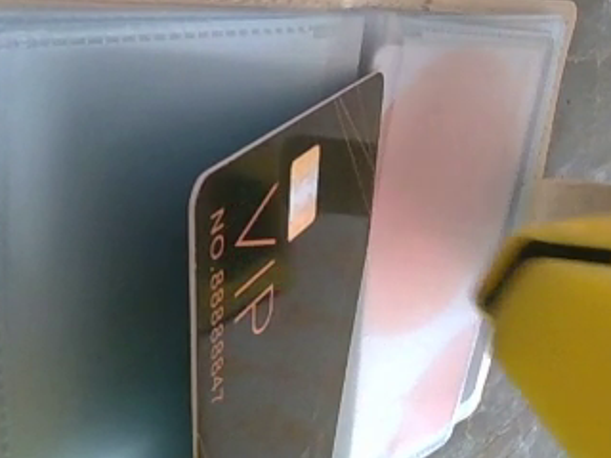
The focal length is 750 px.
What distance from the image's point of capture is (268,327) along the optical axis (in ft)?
0.313

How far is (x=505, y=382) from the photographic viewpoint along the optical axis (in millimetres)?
222

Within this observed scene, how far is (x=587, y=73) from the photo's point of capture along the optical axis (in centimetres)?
19.5

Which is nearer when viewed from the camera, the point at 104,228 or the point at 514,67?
the point at 104,228

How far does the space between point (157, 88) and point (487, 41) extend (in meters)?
0.079

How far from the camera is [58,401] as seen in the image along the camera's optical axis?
0.094 m

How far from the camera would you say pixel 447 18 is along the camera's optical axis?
5.38 inches

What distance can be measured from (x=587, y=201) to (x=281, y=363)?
4.11 inches

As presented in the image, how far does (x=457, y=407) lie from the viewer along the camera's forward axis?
7.30 inches

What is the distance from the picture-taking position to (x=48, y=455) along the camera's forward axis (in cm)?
9.6

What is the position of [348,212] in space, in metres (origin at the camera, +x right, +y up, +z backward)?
(0.006, 0.002, -0.113)

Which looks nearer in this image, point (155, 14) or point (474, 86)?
point (155, 14)

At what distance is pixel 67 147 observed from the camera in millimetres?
84

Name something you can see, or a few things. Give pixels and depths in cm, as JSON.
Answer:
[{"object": "black VIP card", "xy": [287, 292], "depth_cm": 9.8}, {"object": "card holder", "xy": [48, 273], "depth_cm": 8.7}]

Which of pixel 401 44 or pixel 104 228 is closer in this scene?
pixel 104 228

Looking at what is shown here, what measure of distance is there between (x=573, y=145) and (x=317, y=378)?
0.119 metres

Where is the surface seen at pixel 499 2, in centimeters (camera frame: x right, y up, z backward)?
(3.7, 4.4, -15.2)
